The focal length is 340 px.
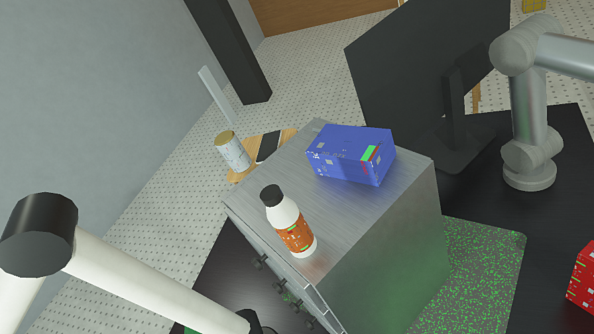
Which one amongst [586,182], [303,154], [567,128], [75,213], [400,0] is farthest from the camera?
[400,0]

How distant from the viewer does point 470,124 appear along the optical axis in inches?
43.73

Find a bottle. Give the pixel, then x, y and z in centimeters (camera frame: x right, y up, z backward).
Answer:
(288,222), at (-1.1, -7.6, -46.8)

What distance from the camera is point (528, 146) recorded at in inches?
31.86

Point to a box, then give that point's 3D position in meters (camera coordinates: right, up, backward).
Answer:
[352,153], at (0.092, 0.022, -0.560)

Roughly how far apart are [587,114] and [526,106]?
157.4 cm

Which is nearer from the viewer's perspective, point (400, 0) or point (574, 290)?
point (574, 290)

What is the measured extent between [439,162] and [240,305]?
0.73m

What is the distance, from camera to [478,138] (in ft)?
3.46

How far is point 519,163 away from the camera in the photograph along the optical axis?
0.84 m

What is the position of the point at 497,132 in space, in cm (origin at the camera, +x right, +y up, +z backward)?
(62.7, 10.9, -105.9)

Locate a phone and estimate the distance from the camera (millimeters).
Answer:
(268, 145), 1062 millimeters

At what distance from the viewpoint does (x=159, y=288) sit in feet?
1.86

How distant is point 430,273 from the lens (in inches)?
28.61

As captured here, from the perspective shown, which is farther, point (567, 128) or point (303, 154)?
point (567, 128)

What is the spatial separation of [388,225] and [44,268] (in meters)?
0.49

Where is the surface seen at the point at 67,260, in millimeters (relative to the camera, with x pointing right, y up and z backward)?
(-305, -125, -450)

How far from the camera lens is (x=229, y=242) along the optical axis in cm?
114.7

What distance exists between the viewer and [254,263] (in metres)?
0.60

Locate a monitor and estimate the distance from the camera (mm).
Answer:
(428, 74), 871 mm

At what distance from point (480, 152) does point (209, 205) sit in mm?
1966
